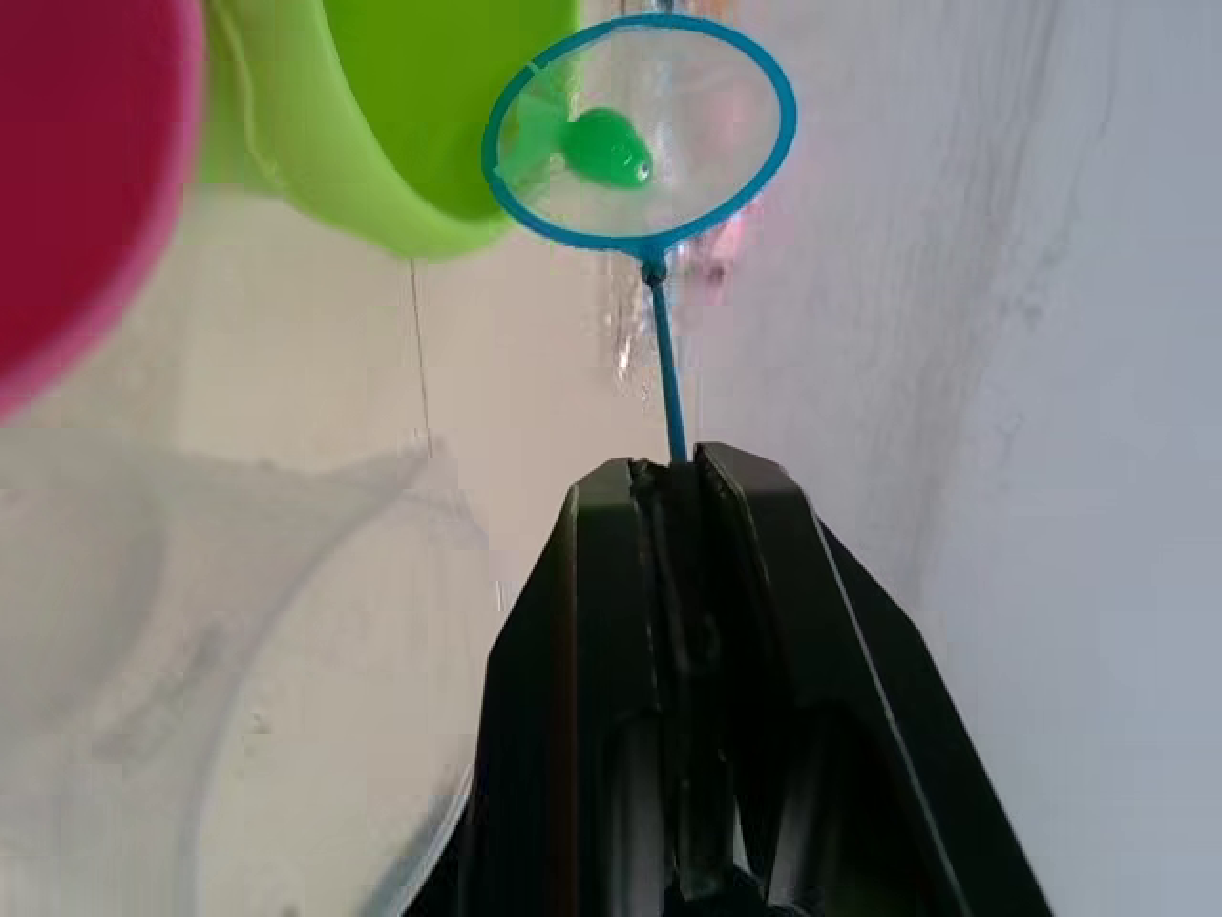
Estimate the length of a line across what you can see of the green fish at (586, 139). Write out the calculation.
Actual size ≈ 3.2 cm
Edge pixels: (510, 137), (643, 142)
Size in the image = √((643 − 510)² + (142 − 137)²) = 133 px
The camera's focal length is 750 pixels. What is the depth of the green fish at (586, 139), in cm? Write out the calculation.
Distance from the camera = focal length × actual size / size in the image = 750 × 3.2 / 133 = 18.0 cm
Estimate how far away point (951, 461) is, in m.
0.686
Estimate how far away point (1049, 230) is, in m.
0.590
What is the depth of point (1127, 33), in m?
0.532
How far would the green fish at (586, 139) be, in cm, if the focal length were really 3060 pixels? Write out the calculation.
Distance from the camera = focal length × actual size / size in the image = 3060 × 3.2 / 133 = 73.6 cm
